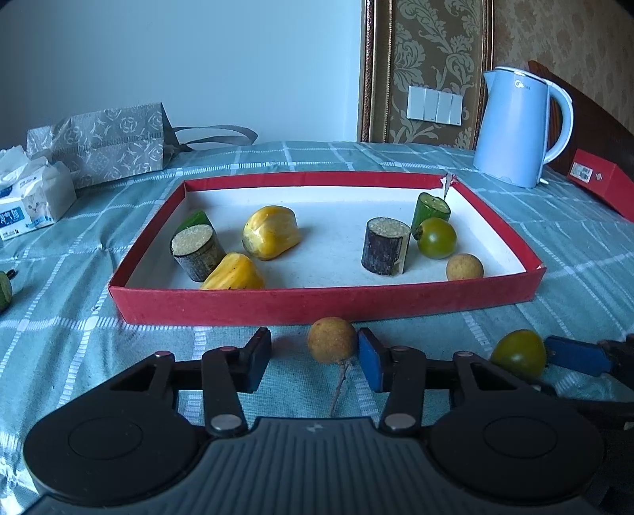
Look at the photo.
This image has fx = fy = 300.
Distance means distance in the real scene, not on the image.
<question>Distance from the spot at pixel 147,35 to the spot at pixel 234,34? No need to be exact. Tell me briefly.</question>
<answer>About 22 centimetres, straight-line.</answer>
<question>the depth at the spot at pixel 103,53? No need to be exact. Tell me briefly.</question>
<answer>Close to 46 centimetres.</answer>
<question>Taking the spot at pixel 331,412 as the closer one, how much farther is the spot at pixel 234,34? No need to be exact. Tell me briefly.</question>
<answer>About 39 centimetres further away.</answer>
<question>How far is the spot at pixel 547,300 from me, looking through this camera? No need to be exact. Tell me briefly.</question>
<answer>20 centimetres from the camera.</answer>
